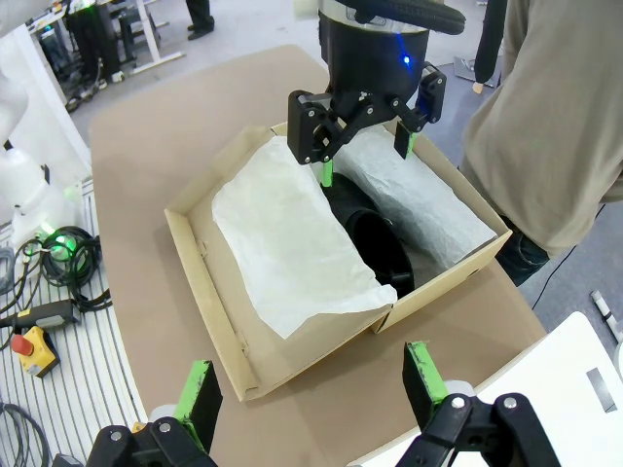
**Question:** Checking: how far is the point at (595, 223) from my camera right now? Report lengths in mm.
**Answer:** 1481

**Question:** What distance separates the point at (156, 398) from the camera? Report lengths in mm.
**Answer:** 430

**Question:** Is the point at (377, 333) in excess of 700 mm from the lens?
**Answer:** No

**Question:** Please report the distance between the lens and the point at (334, 84). Report lengths in mm.
**Answer:** 254

**Question:** Between the point at (580, 233) and the point at (437, 62), what's the distance? Report lengths in mm.
**Answer:** 2502

